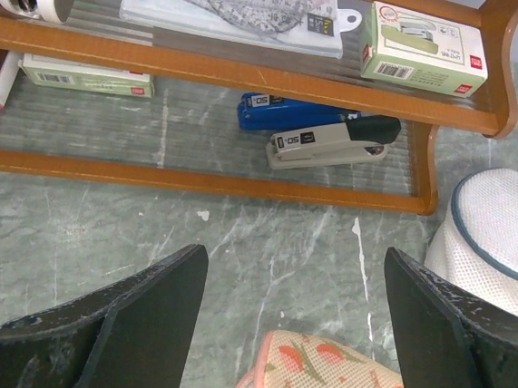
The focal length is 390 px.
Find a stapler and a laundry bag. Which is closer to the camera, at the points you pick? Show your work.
Stapler: pixel (353, 141), depth ≈ 43.4 cm
Laundry bag: pixel (516, 250), depth ≈ 37.8 cm
Comparison: 37.8 < 43.4
Closer to the camera: laundry bag
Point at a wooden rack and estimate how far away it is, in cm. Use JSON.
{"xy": [182, 56], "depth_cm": 29.0}
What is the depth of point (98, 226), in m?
0.389
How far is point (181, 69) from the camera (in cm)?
29.0
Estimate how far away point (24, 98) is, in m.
0.400
